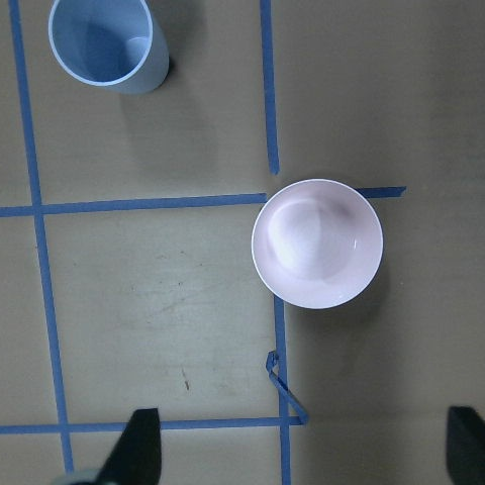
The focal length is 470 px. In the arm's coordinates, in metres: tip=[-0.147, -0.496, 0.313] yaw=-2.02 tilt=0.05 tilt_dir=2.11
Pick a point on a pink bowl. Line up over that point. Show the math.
Pink bowl: pixel (317, 243)
Where the gripper would land: (291, 254)
Error right in the picture ~ 0.026 m
Error up in the picture ~ 0.013 m
Picture right, in the arm's axes = (cos(yaw), sin(yaw)) = (cos(-2.02), sin(-2.02)) = (-0.434, -0.901)
Picture up, in the arm's axes = (-sin(yaw), cos(yaw)) = (0.901, -0.434)
Move = error right * picture right + error up * picture up = 0.026 * (-0.434, -0.901) + 0.013 * (0.901, -0.434) = (0.000, -0.029) m
Goal = tip + move = (-0.147, -0.496) + (0.000, -0.029) = (-0.147, -0.525) m
Length of the move = sqrt(0.000**2 + (-0.029)**2) = 0.029 m
Lined up before the move (within 0.02 m)? 0.029 >= 0.02, so no
